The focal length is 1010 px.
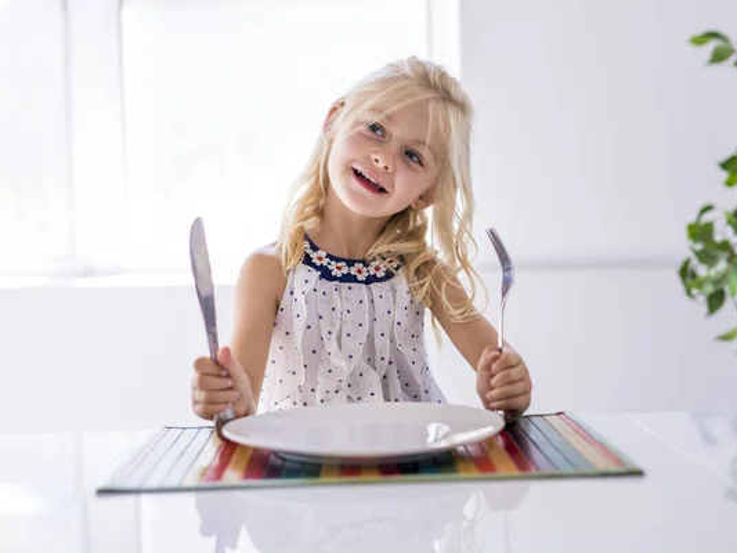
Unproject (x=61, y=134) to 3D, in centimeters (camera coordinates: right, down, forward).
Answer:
(-84, -39, 275)

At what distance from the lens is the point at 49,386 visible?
8.09 feet

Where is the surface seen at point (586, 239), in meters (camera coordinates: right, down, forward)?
(0.54, -0.09, 2.49)

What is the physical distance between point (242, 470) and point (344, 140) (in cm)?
82

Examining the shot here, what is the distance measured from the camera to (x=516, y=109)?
246cm

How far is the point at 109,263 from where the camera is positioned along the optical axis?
2770 mm

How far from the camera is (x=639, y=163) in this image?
2478mm

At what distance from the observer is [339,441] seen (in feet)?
2.77

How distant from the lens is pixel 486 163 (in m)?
2.47

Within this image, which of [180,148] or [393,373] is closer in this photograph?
[393,373]

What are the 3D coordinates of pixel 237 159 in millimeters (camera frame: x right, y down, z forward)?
(-365, -324, 2797)

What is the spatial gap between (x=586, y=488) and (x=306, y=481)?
0.21 m

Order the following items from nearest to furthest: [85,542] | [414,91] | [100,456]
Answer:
1. [85,542]
2. [100,456]
3. [414,91]

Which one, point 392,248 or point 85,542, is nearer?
point 85,542

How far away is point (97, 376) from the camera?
2.45 meters

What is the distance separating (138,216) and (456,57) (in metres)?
1.00

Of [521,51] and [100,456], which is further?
[521,51]

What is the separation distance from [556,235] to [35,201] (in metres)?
1.43

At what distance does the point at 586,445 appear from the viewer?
874 mm

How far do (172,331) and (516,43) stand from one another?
3.57ft

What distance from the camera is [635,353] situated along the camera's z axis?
8.10 ft

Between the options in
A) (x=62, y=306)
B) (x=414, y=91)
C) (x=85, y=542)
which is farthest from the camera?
(x=62, y=306)

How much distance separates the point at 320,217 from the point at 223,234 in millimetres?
1196
